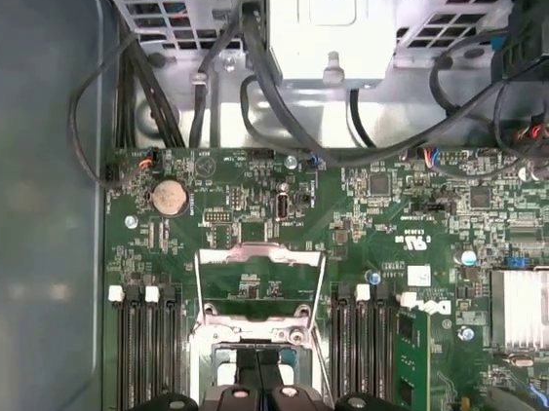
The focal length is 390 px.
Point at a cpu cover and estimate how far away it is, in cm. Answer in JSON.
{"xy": [261, 248], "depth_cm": 22.3}
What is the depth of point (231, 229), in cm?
22.8
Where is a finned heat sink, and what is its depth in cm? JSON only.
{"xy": [520, 310], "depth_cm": 21.1}
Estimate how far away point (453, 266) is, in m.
0.222
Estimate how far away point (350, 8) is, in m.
0.148
